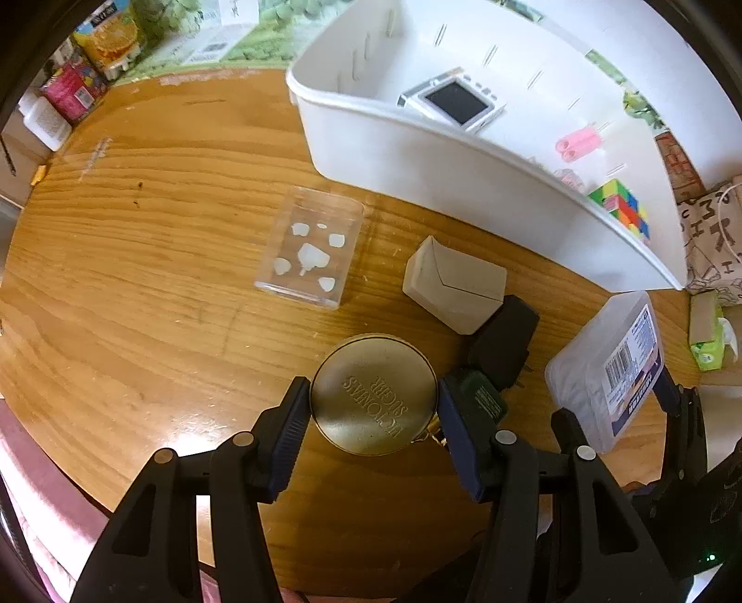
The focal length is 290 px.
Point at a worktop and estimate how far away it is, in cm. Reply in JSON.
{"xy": [139, 279], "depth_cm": 14.9}
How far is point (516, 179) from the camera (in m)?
0.112
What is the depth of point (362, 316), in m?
0.167
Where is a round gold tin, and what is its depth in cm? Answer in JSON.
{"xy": [374, 393], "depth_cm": 10.6}
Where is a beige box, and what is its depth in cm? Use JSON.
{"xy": [455, 290], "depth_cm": 15.2}
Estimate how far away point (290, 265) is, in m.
0.163
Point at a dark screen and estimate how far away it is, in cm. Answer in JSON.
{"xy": [457, 105], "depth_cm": 16.4}
